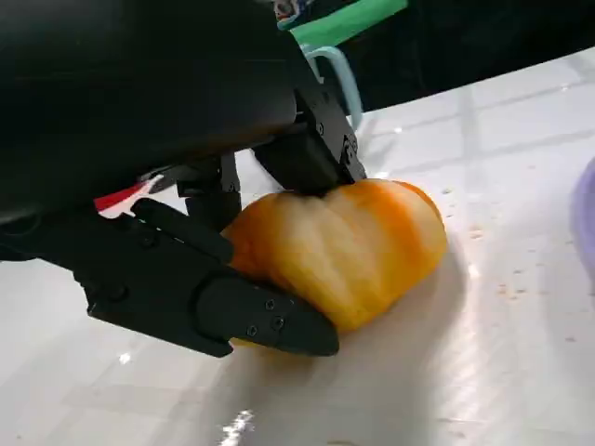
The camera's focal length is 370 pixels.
please estimate depth for the surface at x=225, y=213 ~151 mm
please estimate depth for the surface at x=14, y=300 ~330 mm
please estimate depth for the surface at x=138, y=357 ~181 mm
please estimate depth for the surface at x=324, y=222 ~123 mm
please estimate depth for the surface at x=80, y=307 ~260 mm
please estimate depth for the surface at x=531, y=215 ~157 mm
How far away from the viewer does the surface at x=156, y=285 sit? ~84 mm
Roughly how far is the surface at x=156, y=285 from the surface at x=531, y=215 in the actual scene? ~153 mm
